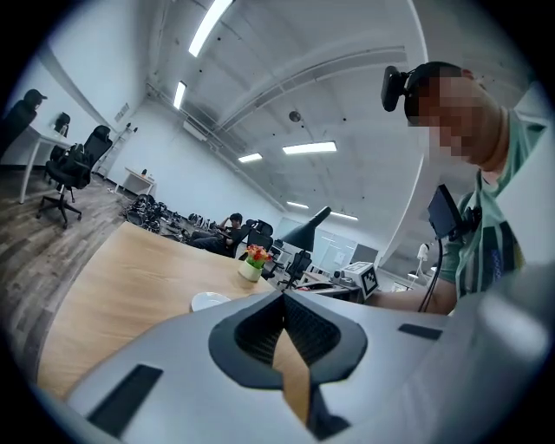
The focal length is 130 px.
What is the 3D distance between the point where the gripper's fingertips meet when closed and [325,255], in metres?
5.860

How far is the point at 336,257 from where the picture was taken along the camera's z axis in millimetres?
5230

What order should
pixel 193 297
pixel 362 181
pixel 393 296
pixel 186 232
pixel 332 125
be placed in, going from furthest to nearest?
pixel 362 181, pixel 186 232, pixel 332 125, pixel 193 297, pixel 393 296

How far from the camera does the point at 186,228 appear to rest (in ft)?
12.140

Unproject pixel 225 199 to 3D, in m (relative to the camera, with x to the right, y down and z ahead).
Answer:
(-2.325, -1.120, 5.276)

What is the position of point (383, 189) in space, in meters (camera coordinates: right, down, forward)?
(3.093, -1.073, 3.251)

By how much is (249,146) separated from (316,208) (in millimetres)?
4161

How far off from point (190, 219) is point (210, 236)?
10.344 feet

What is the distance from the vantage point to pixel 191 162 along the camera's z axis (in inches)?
156.52

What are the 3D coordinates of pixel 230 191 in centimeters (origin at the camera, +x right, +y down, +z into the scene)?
(-213.7, -147.5, 536.4)

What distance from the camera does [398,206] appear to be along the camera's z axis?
347.6 centimetres

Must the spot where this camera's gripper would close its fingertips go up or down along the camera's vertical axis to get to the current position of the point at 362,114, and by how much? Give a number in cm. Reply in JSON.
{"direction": "up", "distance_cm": 209.5}

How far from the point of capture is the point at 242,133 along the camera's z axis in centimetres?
396.8

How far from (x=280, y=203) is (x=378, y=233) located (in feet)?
15.821

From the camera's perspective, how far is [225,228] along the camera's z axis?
232.6cm

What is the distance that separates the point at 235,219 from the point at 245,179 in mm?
4114

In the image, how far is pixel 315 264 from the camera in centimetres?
558.1

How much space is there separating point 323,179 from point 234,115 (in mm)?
3558

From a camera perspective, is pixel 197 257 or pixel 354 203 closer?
pixel 197 257

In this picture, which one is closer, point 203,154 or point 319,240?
point 203,154

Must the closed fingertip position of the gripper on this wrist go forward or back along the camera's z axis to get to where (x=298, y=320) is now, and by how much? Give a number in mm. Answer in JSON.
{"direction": "back", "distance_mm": 28}

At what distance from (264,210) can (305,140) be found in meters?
4.264

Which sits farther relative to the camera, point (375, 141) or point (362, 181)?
point (362, 181)

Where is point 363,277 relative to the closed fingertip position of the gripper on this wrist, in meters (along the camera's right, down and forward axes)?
(0.176, 0.062, 0.140)

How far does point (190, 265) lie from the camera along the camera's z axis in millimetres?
483

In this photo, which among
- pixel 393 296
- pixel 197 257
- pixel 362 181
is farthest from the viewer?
pixel 362 181

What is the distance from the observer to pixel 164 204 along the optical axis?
365.7 centimetres
